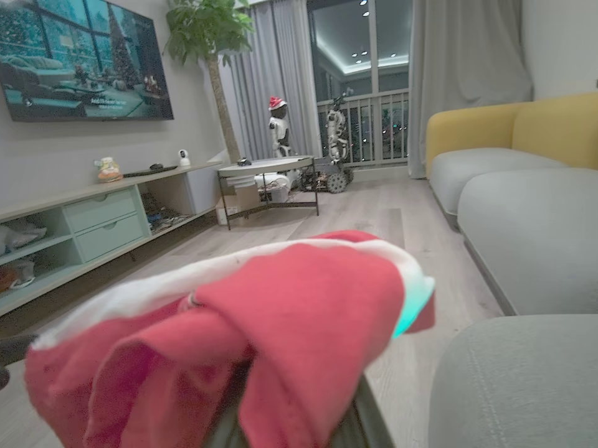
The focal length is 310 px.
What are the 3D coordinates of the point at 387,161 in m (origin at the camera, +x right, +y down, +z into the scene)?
(1.098, -0.767, 3.862)

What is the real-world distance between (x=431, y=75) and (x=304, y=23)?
1.478 metres

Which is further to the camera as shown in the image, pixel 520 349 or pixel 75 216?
pixel 75 216

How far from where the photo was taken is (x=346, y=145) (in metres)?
3.423

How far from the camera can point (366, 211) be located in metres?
2.426

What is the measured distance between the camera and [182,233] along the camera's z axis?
8.093ft

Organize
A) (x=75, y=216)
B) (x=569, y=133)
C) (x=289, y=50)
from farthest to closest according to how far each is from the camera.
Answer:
(x=289, y=50) > (x=569, y=133) > (x=75, y=216)

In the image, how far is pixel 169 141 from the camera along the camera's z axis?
2541 mm

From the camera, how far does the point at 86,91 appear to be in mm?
1809

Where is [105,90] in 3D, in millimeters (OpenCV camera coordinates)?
(-1214, -838, 1929)

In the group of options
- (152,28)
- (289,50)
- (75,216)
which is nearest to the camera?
(75,216)

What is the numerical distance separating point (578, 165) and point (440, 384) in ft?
5.663

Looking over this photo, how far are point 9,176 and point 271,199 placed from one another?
6.284 ft

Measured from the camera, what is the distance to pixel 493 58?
2.957 metres

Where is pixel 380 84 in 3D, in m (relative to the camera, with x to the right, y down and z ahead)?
(0.966, -1.636, 3.675)

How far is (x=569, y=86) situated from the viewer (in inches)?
87.82

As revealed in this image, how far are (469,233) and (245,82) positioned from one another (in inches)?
117.22

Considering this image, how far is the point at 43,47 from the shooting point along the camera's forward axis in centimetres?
159.4

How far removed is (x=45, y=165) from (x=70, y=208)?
44.2 cm

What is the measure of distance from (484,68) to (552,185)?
248.6 cm

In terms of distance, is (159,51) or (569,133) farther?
(159,51)

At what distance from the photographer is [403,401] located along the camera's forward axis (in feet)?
2.474

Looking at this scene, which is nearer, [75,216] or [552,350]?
[552,350]
